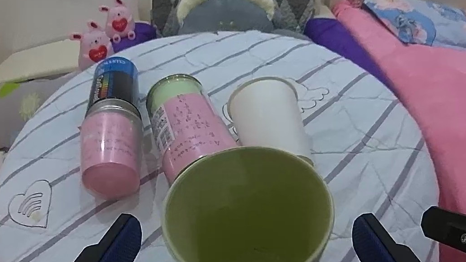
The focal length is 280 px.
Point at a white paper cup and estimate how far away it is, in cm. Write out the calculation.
Pixel: (264, 114)
Opposite edges: (237, 133), (301, 117)
Apparent span = √((301 - 237)² + (133 - 117)²) = 66 px
True span ≈ 5.9 cm
Depth = focal length · true span / apparent span = 280 · 5.9 / 66 = 25.0 cm
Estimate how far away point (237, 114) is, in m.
0.252
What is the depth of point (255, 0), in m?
0.915
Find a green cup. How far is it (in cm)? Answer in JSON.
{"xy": [247, 216], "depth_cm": 17.3}
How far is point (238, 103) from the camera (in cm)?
25.4
